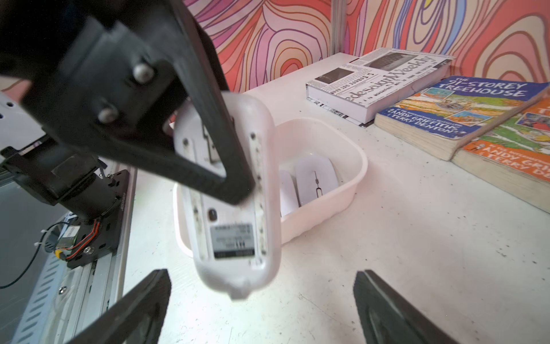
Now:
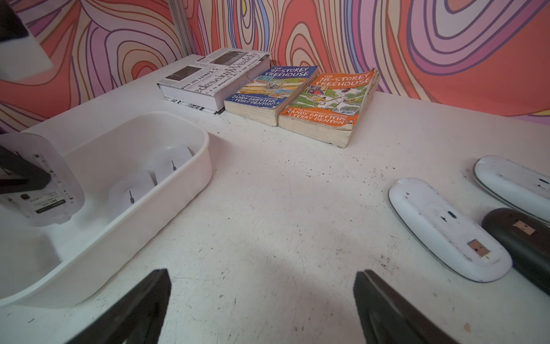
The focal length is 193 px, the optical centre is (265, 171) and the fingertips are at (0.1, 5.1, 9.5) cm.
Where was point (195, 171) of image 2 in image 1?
[343, 196]
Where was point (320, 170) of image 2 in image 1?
[529, 255]
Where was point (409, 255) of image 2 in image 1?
out of view
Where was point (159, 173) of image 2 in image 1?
[301, 180]
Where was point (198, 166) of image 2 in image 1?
[348, 191]
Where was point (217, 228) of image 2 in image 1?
[351, 265]
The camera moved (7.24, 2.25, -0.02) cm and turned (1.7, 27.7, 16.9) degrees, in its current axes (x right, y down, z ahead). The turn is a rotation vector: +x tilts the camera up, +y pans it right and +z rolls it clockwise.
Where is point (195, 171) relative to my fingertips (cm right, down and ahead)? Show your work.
In image 1: (343, 196)
Lens distortion: small
Without the rotation = (343, 196) rotated by (-1.7, -27.7, -16.9) degrees = (251, 191)
Shift in x = 251 - 195 = 56 px
Pixels from centre = 251 - 265 = -14 px
Depth = (focal length · move right - pixels from centre · move ahead) / shift = (193 · 7.24 - (-14) · (-0.02)) / 56 = (1397.32 - 0.28) / 56 = 1397.04 / 56 = 24.9 cm
Right of the camera = (x - centre x) · depth / focal length = (195 - 265) · 24.9 / 193 = -9.0 cm
Down from the camera = (y - centre y) · depth / focal length = (171 - 171) · 24.9 / 193 = 0.0 cm
Offset = (right, down, depth) - fingertips = (-9.0, 0.0, 24.9) - (0.1, 5.1, 9.5) = (-9.1, -5.1, 15.4) cm
Would closing now pinch that exact spot? no
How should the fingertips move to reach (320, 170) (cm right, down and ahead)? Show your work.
In image 1: (529, 255)
Lens distortion: small
Without the rotation = (529, 255) rotated by (-1.7, -27.7, -16.9) degrees = (369, 189)
Shift in x = 369 - 320 = 49 px
Pixels from centre = 369 - 265 = 104 px
Depth = (focal length · move right - pixels from centre · move ahead) / shift = (193 · 7.24 - 104 · (-0.02)) / 49 = (1397.32 - (-2.08)) / 49 = 1399.4 / 49 = 28.6 cm
Right of the camera = (x - centre x) · depth / focal length = (320 - 265) · 28.6 / 193 = 8.2 cm
Down from the camera = (y - centre y) · depth / focal length = (170 - 171) · 28.6 / 193 = -0.1 cm
Offset = (right, down, depth) - fingertips = (8.2, -0.1, 28.6) - (0.1, 5.1, 9.5) = (8.1, -5.2, 19.1) cm
Would closing now pinch that exact spot? no
